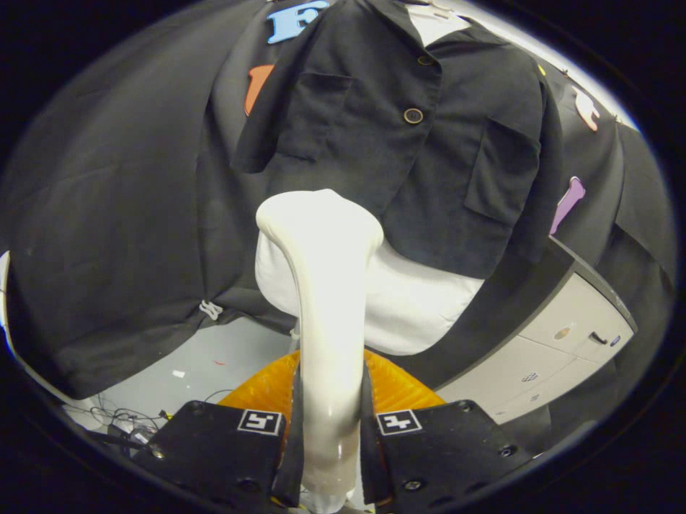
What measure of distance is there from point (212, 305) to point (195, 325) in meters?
0.167

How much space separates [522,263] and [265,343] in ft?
4.009

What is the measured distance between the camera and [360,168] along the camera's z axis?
0.841 feet

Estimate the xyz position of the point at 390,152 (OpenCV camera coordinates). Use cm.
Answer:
(5.7, -14.2, 24.4)

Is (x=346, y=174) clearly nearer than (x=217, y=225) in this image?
Yes

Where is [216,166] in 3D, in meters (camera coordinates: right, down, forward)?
(-0.478, -0.399, 0.725)

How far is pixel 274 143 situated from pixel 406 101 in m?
0.196

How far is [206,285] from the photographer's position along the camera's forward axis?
3.412 feet

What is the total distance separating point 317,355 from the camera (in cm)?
10.7

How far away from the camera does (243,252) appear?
107.8cm

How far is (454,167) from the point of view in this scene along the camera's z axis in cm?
24.2

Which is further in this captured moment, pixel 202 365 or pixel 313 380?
pixel 202 365

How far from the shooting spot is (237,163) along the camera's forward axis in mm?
300

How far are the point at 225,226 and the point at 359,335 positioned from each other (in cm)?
97.9

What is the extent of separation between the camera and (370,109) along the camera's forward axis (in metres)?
0.229

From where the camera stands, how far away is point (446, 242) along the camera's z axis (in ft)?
0.923

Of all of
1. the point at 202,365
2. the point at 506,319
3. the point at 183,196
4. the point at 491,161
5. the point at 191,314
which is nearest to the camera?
the point at 491,161

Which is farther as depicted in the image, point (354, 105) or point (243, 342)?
point (243, 342)

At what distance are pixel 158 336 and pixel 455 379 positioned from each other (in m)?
1.274

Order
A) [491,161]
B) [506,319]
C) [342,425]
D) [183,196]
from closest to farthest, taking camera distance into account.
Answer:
[342,425] < [491,161] < [506,319] < [183,196]

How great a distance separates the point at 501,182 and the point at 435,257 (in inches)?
6.03

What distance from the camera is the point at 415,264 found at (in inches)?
11.88

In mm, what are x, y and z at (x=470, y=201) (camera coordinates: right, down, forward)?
(162, -81, 255)
